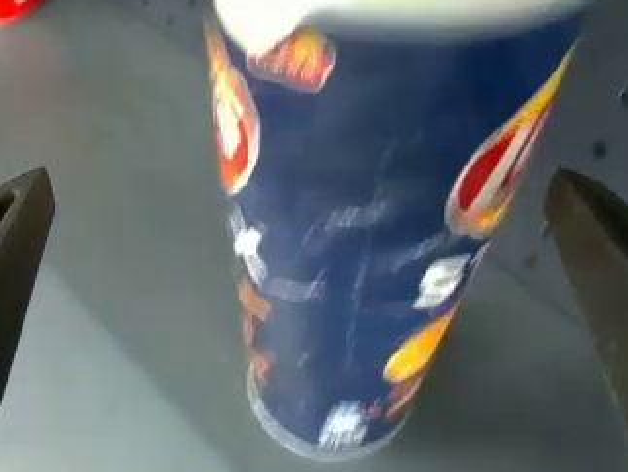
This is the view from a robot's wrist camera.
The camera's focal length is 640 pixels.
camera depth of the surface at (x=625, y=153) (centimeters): 24
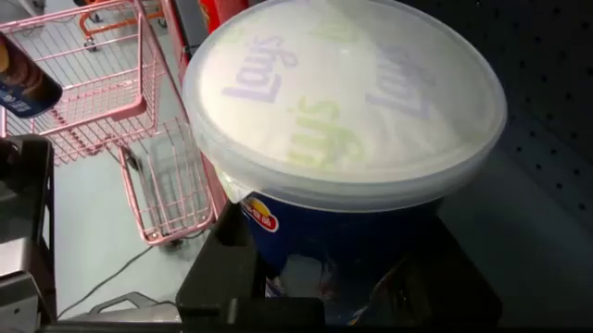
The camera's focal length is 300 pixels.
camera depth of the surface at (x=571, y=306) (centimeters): 25
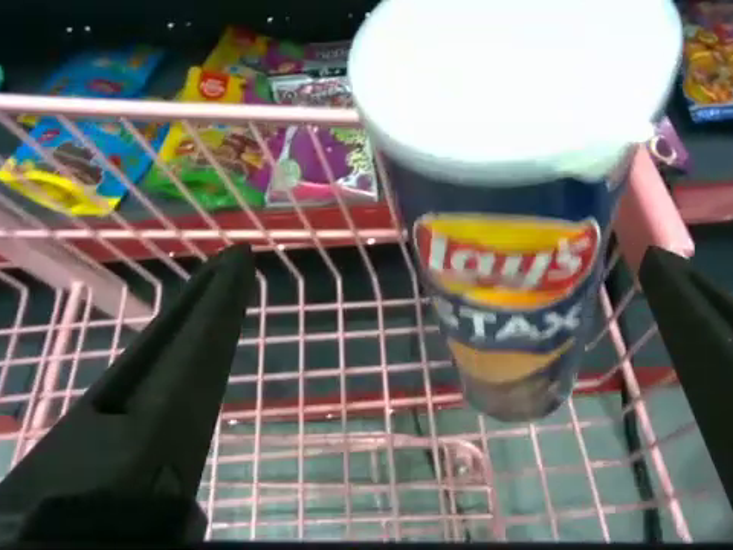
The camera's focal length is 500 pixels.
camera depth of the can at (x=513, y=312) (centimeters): 14
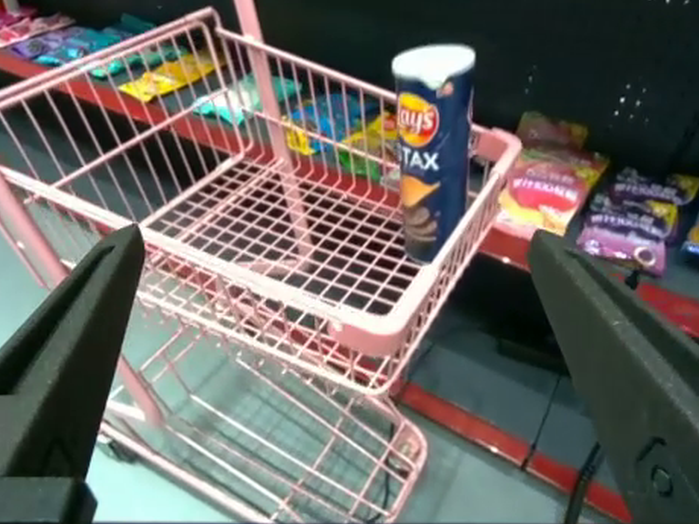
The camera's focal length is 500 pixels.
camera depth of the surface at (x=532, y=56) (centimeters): 87
